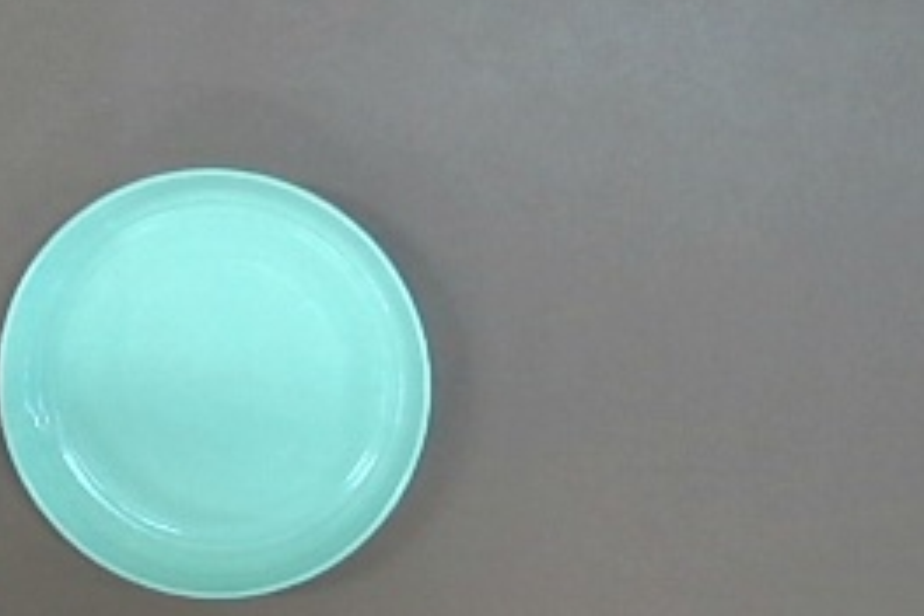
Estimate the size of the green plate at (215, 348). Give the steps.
True size ≈ 19.7 cm
Opposite edges: (62, 232), (367, 537)
Apparent size = √((367 − 62)² + (537 − 232)²) = 431 px
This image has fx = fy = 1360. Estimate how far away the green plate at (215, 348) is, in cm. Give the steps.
Distance from the camera = focal length × true size / apparent size = 1360 × 19.7 / 431 = 62.2 cm
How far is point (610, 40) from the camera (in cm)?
61.2
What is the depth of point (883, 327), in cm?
63.1
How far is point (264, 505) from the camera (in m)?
0.649
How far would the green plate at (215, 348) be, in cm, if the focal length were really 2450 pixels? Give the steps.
Distance from the camera = focal length × true size / apparent size = 2450 × 19.7 / 431 = 112.0 cm
